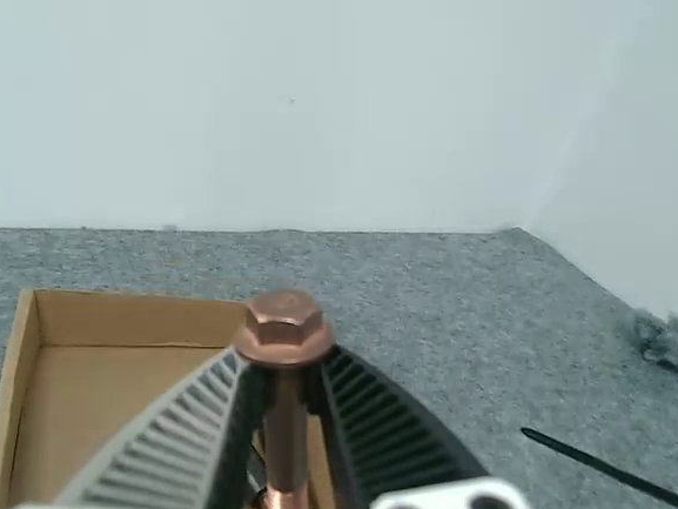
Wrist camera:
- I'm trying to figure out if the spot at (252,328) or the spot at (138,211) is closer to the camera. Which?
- The spot at (252,328)
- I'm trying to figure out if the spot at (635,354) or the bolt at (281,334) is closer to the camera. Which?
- The bolt at (281,334)
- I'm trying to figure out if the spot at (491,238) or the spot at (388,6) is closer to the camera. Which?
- The spot at (388,6)
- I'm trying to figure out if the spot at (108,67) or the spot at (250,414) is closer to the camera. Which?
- The spot at (250,414)
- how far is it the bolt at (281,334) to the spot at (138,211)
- About 45.7 centimetres
